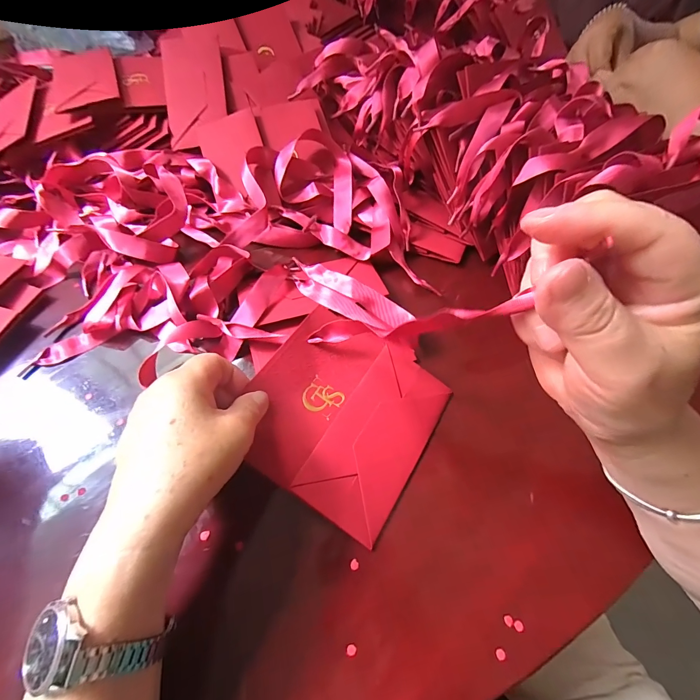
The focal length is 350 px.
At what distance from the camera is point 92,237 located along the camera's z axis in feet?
1.198

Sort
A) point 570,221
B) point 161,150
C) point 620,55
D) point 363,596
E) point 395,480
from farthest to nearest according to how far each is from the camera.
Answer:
point 620,55 → point 161,150 → point 395,480 → point 363,596 → point 570,221

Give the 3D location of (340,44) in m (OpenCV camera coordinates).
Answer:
(-0.012, -0.381, 0.434)

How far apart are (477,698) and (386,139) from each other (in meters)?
0.501

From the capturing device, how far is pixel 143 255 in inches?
13.86

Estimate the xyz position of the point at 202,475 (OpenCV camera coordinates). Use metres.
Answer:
(-0.075, 0.064, 0.176)

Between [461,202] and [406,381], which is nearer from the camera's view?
[406,381]

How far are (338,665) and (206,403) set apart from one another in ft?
0.571

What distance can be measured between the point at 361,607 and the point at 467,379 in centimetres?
19.0

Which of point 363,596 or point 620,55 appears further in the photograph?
point 620,55

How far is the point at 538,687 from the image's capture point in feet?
1.203

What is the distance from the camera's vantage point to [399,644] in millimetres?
212

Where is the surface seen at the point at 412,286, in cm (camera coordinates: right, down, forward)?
(6.6, -6.7, 36.5)

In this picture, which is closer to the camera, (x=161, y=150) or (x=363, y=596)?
(x=363, y=596)

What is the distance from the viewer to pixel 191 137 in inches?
16.07

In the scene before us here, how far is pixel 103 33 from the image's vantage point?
60.1 centimetres

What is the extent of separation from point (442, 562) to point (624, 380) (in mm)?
178

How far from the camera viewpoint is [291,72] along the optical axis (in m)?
0.449

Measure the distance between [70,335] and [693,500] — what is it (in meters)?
0.472

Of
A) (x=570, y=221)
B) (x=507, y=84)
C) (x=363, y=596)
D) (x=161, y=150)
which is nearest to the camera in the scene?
(x=570, y=221)

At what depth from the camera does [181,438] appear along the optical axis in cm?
18.2

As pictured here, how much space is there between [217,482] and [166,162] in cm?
38.2

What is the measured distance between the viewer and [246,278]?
34.6 centimetres
